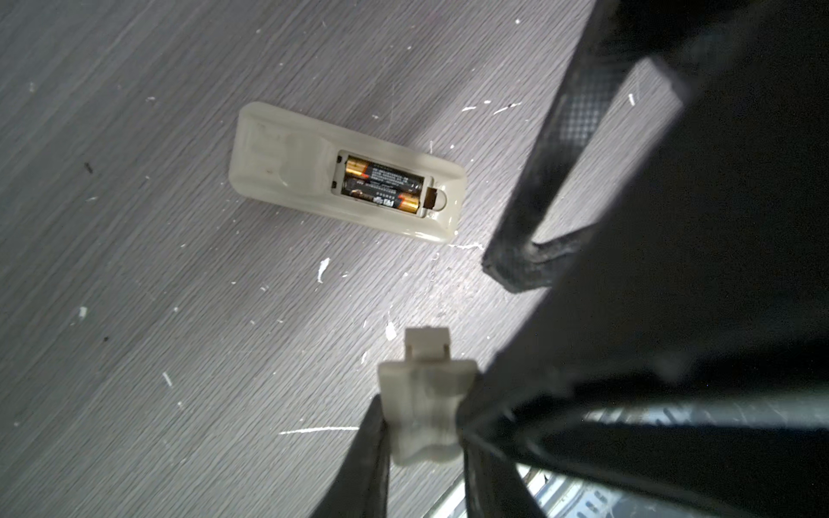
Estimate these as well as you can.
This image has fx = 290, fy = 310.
In the camera view, which way is the pale battery cover at (x=422, y=395) from the remote control: left or right?
Right.
Please say whether the remote control is narrow enough for gripper fingers that open to 5 inches. (Y/N)
Y.
Does sliding the remote control across to the pale battery cover at (x=422, y=395) bring it closer to the camera or take it farther from the camera?
Closer.
Up or down: where is the pale battery cover at (x=422, y=395) in the image relative to the remote control?
Down.
